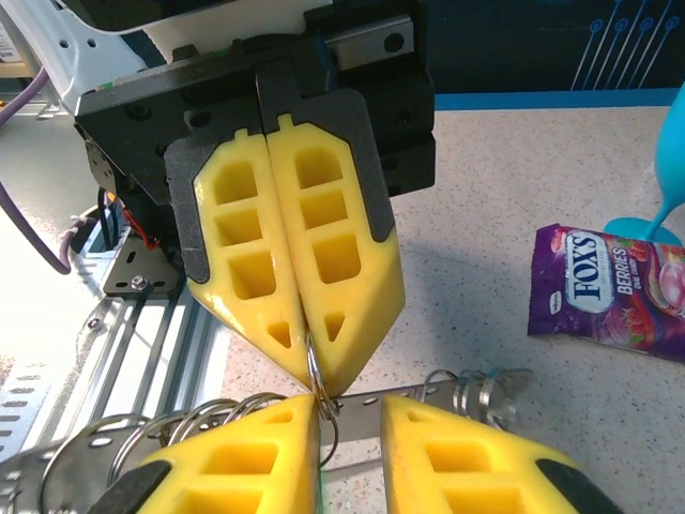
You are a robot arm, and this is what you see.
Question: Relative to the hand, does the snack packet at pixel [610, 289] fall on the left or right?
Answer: right

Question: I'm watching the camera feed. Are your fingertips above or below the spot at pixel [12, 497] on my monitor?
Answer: above

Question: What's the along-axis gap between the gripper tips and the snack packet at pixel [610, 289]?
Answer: 9.2 in

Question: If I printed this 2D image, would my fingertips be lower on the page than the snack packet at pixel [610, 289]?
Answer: yes

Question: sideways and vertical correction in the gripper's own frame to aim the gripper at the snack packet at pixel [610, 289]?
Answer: right: 8.6 in; down: 4.0 in

